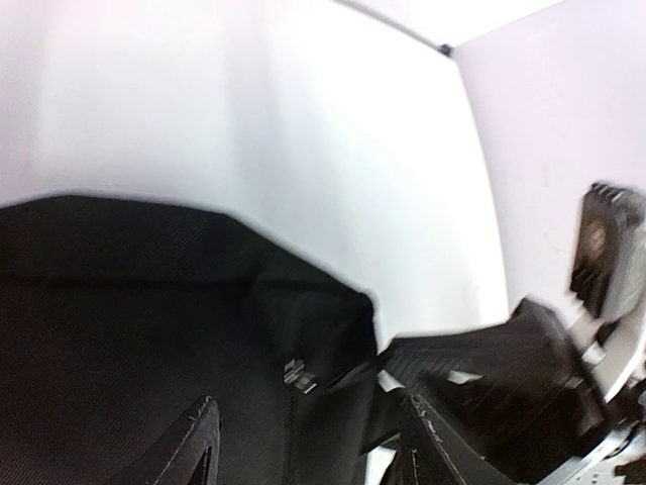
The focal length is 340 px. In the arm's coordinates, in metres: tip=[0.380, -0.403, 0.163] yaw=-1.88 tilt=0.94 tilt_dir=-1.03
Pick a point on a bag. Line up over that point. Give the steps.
Bag: pixel (176, 351)
Going straight down, the gripper lands at: (215, 374)
Offset right in the image ≈ -0.018 m
Offset up in the image ≈ 0.011 m
Image right, in the arm's axes = (cos(yaw), sin(yaw)) = (cos(-1.88), sin(-1.88)) = (-0.304, -0.953)
Image up, in the arm's axes = (-sin(yaw), cos(yaw)) = (0.953, -0.304)
Move = offset right × image right + offset up × image up = -0.018 × (-0.304, -0.953) + 0.011 × (0.953, -0.304) = (0.016, 0.014) m
New position = tip + move = (0.380, -0.403) + (0.016, 0.014) = (0.396, -0.389) m
Distance to move = √(0.016² + 0.014²) = 0.021 m
Lined up already (within 0.02 m)? 0.021 ≥ 0.02, so no
